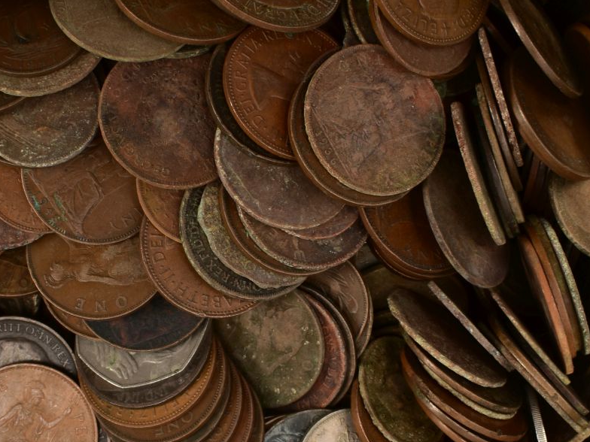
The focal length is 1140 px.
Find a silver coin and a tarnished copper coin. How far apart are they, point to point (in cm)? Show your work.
Silver coin: at (138, 361), depth: about 23.7 cm
Tarnished copper coin: at (373, 121), depth: about 22.1 cm
Gap across the image: about 6.6 cm
Depth gap = 23.7 - 22.1 = 1.6 cm
Distance = sqrt(gap across the image^2 + depth gap^2) = sqrt(6.6^2 + 1.6^2) = 6.8 cm
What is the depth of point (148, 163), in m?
0.227
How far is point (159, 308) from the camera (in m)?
0.238
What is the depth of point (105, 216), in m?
0.233
